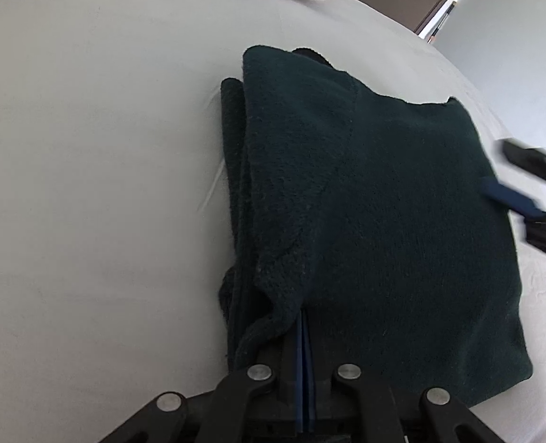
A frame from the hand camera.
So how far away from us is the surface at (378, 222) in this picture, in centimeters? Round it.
14
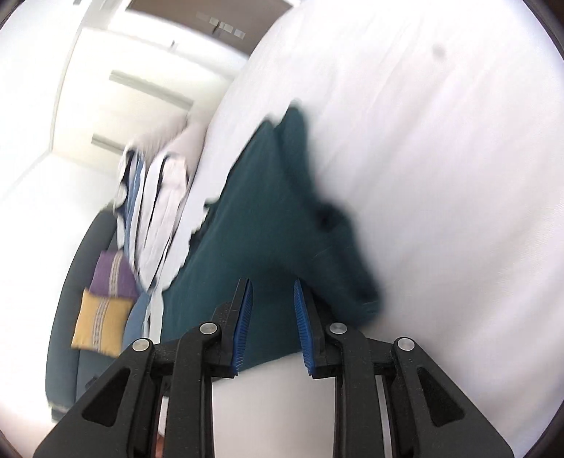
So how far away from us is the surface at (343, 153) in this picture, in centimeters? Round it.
15
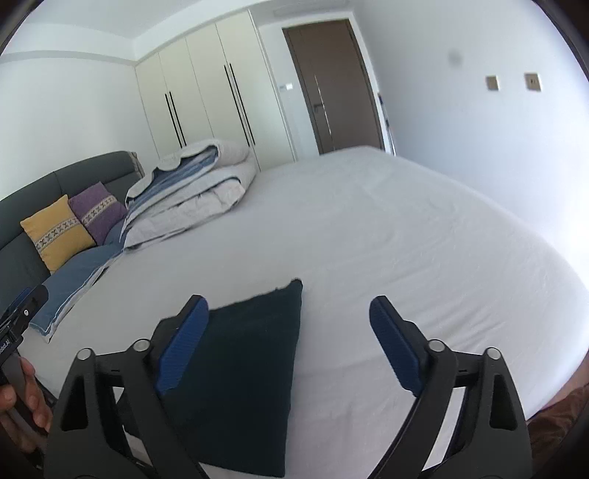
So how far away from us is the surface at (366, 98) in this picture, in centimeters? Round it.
232
